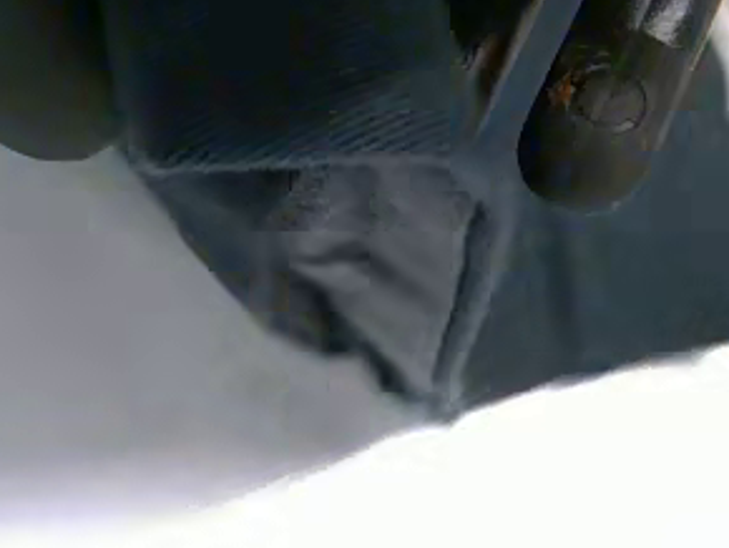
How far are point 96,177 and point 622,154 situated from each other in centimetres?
13.6

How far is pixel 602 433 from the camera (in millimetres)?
330

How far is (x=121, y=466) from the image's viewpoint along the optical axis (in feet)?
0.662

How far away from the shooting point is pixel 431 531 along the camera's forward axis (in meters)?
0.258

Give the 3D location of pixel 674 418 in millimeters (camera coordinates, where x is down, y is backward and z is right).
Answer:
(51, -368, 109)

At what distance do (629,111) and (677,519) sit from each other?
9.82 inches

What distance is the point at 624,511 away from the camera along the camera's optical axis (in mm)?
321

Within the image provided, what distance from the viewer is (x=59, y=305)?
0.673ft

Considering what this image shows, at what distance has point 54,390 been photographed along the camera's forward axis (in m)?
0.197

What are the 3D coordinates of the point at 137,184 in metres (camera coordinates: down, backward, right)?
(-0.021, -0.231, -0.054)

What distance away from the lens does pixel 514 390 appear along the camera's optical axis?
30.4 cm

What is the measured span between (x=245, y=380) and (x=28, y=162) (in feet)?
0.231

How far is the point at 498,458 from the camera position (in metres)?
0.288

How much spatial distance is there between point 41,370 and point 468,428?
13.0 cm

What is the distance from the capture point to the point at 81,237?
21.6 centimetres

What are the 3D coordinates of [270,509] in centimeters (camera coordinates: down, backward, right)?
(5.2, -22.5, -2.1)
